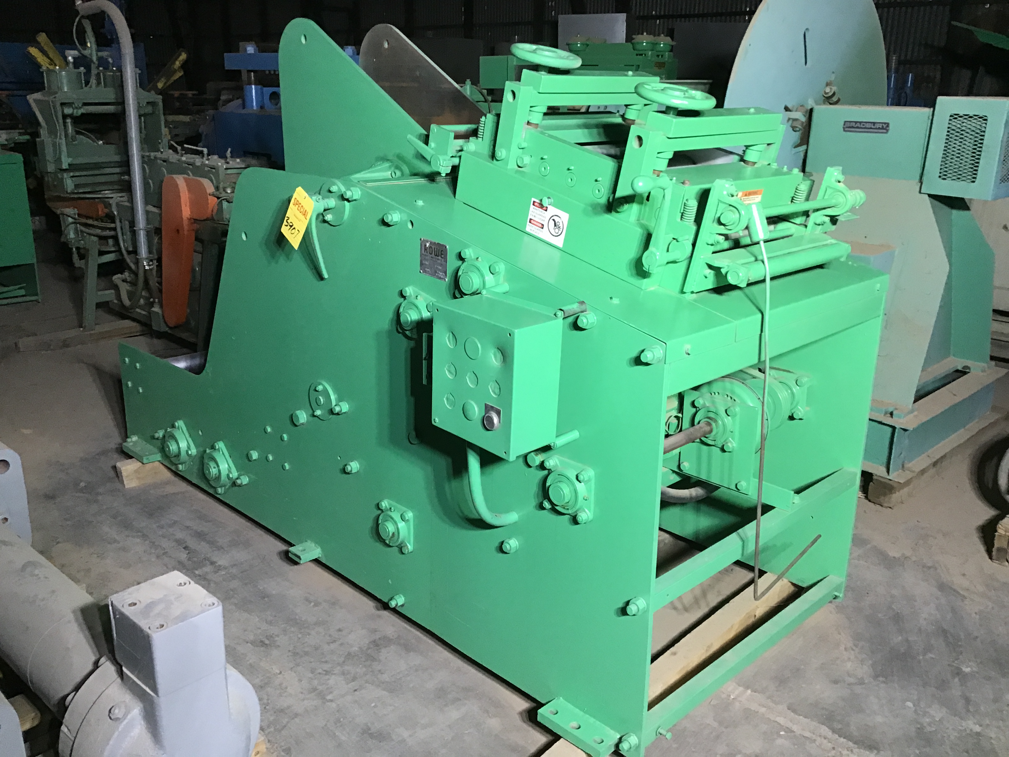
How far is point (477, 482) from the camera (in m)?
1.80
